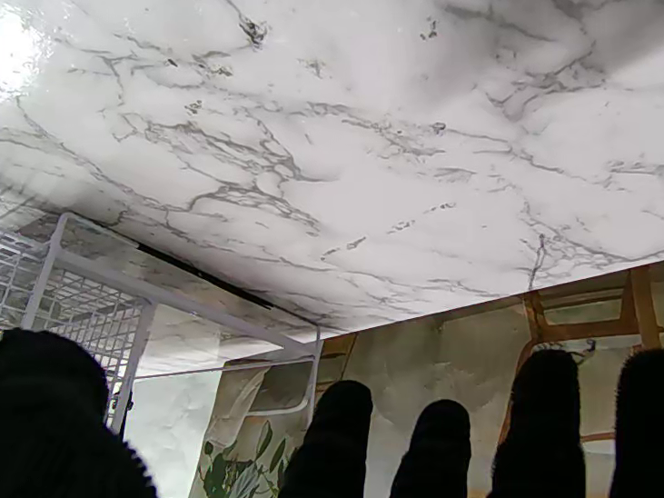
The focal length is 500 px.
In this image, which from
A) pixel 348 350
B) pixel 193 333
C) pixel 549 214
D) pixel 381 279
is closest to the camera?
pixel 549 214

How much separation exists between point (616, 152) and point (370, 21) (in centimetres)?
13.1

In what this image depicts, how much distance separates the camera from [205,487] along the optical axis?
3.173ft

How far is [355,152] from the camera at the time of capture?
0.251 metres

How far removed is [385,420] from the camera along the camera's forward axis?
0.693 m

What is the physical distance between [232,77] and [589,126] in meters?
0.155

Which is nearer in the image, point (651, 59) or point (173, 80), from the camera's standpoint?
point (651, 59)

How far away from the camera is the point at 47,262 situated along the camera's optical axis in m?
0.323

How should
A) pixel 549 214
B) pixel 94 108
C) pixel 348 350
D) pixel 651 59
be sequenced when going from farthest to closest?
pixel 348 350 > pixel 549 214 > pixel 94 108 > pixel 651 59

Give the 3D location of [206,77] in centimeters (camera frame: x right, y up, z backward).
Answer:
(-5.0, 6.9, -22.0)

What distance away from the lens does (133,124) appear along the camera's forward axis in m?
0.255

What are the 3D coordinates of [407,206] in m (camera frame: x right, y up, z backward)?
(0.045, 0.024, -0.290)

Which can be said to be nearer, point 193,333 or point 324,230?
point 324,230

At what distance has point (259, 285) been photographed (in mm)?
426

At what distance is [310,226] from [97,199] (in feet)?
0.416

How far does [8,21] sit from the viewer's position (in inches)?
8.21

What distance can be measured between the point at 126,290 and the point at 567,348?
46.0cm

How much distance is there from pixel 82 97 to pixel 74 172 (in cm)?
6.8

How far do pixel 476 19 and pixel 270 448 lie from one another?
0.855 metres

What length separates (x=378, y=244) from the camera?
1.107 feet

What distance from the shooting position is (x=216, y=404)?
1.079 metres

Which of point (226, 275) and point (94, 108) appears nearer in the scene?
point (94, 108)

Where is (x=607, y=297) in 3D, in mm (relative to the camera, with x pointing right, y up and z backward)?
(325, -56, -544)
